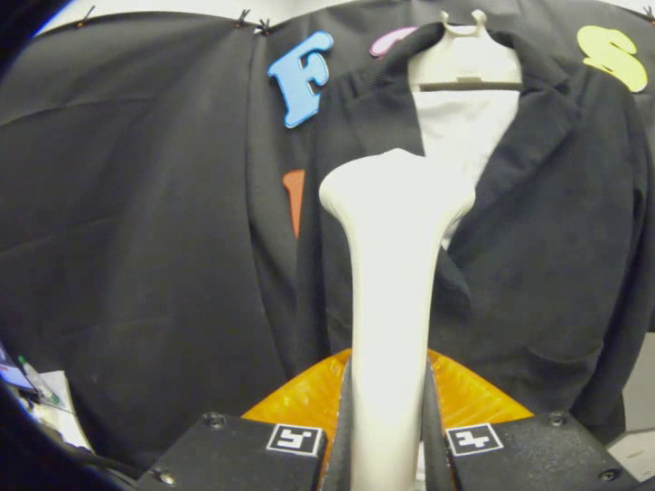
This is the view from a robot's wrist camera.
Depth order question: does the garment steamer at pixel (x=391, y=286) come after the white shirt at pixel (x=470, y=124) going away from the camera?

Nope

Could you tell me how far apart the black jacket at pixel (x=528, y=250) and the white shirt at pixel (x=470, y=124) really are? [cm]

15.0cm or so.

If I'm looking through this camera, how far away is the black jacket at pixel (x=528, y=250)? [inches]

Around 8.5in.

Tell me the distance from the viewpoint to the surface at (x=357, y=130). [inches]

About 11.3in.

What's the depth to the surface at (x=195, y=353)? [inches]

It's about 32.7in away.

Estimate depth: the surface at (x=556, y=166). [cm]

Maybe 18.8cm.

